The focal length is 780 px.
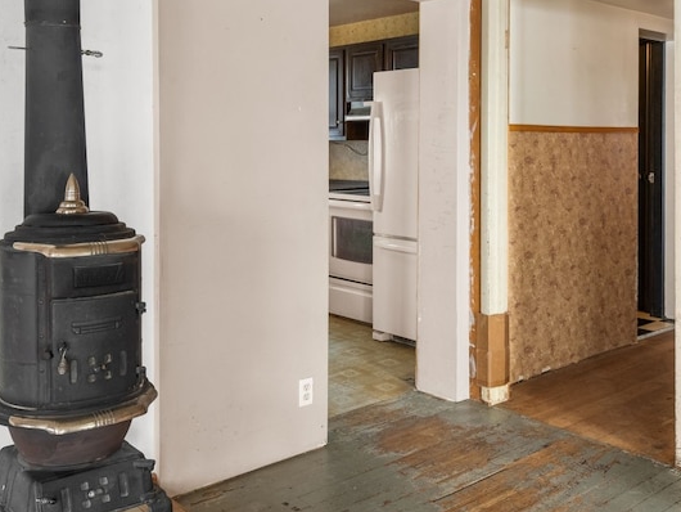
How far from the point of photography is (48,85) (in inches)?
85.9

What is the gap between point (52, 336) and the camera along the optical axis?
203cm

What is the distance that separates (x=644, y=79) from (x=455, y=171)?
2.63 meters

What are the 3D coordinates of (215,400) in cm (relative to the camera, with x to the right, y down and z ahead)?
(-48, 55, 300)

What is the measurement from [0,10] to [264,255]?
126 centimetres

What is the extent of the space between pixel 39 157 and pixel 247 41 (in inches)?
42.5

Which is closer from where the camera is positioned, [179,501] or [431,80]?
[179,501]

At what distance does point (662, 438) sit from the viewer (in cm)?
349

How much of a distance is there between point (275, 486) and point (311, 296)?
78 cm

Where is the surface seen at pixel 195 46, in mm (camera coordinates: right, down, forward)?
(-521, -753, 2844)

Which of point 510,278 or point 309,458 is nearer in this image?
point 309,458

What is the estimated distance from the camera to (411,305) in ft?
16.6

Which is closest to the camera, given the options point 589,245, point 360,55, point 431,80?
point 431,80

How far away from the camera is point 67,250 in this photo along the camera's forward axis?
2.00 meters

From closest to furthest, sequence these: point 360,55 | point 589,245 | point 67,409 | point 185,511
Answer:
point 67,409, point 185,511, point 589,245, point 360,55

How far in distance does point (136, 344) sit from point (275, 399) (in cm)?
111

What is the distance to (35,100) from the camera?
2190mm

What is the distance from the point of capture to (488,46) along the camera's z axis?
149 inches

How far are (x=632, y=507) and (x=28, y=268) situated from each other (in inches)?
87.0

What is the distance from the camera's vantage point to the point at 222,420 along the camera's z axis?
9.96 ft

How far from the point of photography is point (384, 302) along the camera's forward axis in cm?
523

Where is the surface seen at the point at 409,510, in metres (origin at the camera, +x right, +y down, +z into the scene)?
(0.25, 0.91, 2.81)
